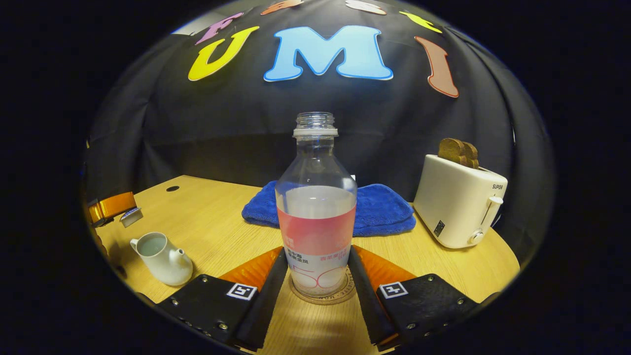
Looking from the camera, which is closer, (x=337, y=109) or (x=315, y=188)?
(x=315, y=188)

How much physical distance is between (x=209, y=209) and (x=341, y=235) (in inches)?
14.35

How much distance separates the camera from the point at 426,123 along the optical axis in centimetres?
32.1

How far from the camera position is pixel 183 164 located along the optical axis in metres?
0.506

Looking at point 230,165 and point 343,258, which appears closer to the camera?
point 343,258

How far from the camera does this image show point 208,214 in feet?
0.972

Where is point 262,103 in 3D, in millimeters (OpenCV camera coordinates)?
(-156, -252, 375)

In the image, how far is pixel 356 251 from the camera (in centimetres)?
12.2

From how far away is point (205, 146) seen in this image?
466 mm

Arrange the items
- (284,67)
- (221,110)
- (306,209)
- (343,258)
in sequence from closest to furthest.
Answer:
(306,209) → (343,258) → (284,67) → (221,110)

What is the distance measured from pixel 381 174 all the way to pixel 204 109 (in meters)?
0.661

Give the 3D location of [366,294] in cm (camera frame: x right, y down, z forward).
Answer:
(3.0, 7.6, 6.6)

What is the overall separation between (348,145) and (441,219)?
0.292 m

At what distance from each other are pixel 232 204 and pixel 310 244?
0.341 metres

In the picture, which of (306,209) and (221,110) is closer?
(306,209)

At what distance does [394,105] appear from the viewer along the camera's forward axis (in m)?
0.322

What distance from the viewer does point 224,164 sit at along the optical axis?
0.481 m

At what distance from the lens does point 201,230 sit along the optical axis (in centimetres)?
23.5

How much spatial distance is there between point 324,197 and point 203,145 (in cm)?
60.1

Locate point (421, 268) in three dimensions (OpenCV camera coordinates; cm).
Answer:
(16.0, 15.0, 16.0)

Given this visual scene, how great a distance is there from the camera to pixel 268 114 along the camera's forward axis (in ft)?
1.266

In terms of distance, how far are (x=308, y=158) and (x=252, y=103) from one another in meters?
0.418

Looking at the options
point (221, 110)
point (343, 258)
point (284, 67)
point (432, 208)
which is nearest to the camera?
point (343, 258)
